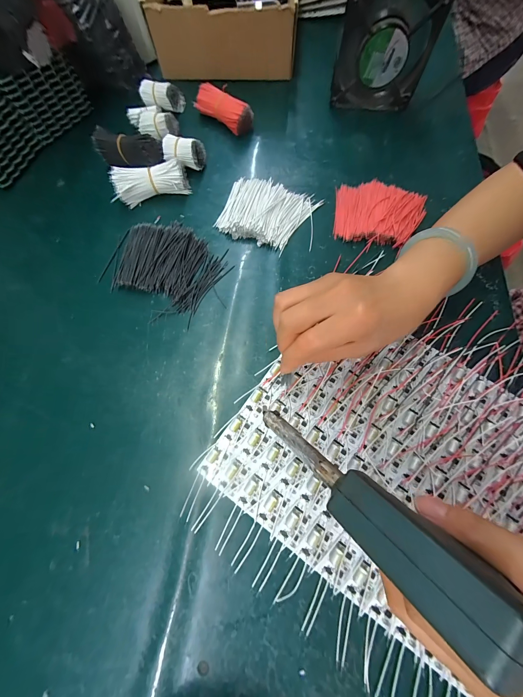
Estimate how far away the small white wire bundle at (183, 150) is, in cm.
36.0
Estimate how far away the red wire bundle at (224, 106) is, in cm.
39.1
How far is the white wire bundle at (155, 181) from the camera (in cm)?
34.5
